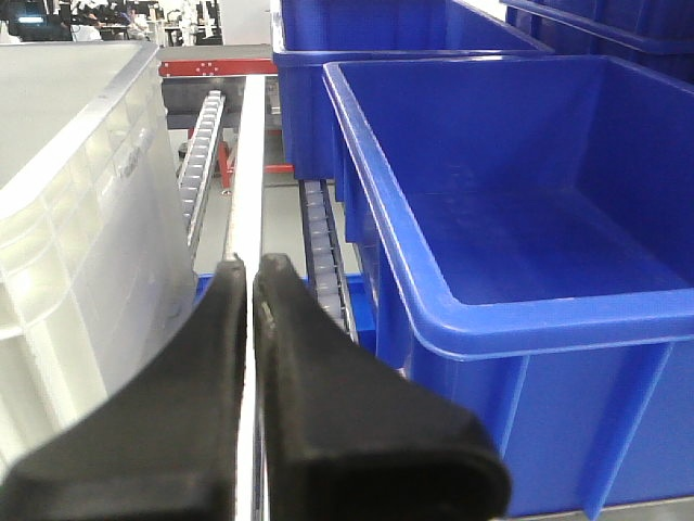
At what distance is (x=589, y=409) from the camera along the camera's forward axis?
0.261 metres

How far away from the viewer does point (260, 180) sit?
69.6 cm

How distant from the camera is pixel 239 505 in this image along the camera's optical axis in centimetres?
33.8

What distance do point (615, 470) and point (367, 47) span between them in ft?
2.737

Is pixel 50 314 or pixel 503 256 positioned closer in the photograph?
pixel 50 314

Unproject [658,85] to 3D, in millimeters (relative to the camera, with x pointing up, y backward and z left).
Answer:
(155, -534, -308)

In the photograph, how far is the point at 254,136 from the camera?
841 millimetres

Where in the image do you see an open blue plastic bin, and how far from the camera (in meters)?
(521,217), 0.628 meters

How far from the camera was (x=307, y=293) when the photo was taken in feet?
0.348

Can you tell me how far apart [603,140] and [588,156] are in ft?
0.093

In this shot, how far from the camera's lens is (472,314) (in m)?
0.208

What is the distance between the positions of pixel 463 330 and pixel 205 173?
1.987 ft

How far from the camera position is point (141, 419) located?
0.064m

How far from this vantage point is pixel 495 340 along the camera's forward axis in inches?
8.03

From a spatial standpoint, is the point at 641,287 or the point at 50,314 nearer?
the point at 50,314

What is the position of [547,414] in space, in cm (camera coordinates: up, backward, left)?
(-8.1, -25.6, -9.5)

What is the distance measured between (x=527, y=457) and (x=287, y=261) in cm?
21.5

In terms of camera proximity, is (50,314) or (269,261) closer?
(269,261)
